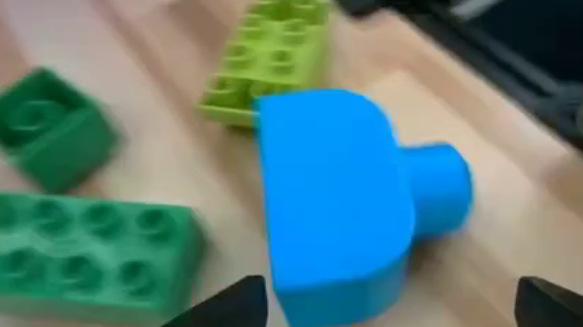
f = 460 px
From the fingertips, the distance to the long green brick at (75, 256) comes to 0.086 m.
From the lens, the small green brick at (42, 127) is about 0.148 m away.
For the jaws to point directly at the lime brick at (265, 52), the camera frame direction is up.
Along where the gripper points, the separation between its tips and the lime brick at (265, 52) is 0.083 m.
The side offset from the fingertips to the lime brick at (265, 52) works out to 0.043 m left.
